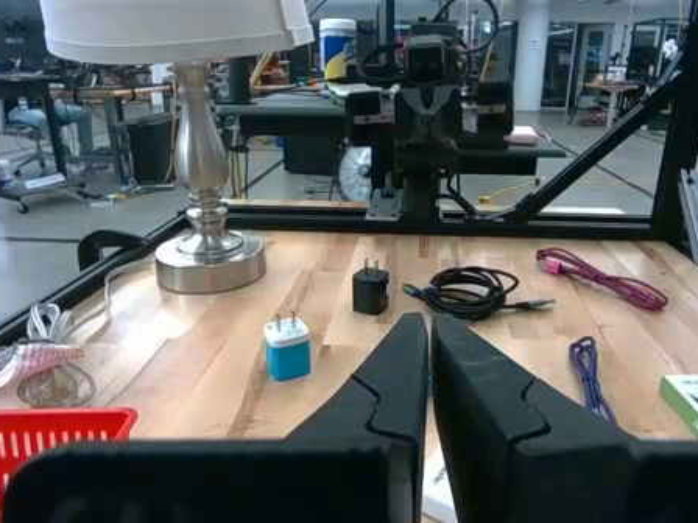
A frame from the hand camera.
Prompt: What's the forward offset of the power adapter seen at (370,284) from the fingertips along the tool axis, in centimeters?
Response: 40.1cm from the fingertips.

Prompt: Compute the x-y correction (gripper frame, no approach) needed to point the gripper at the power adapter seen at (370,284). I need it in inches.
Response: Move the gripper 1.0in to the left and 6.6in down.

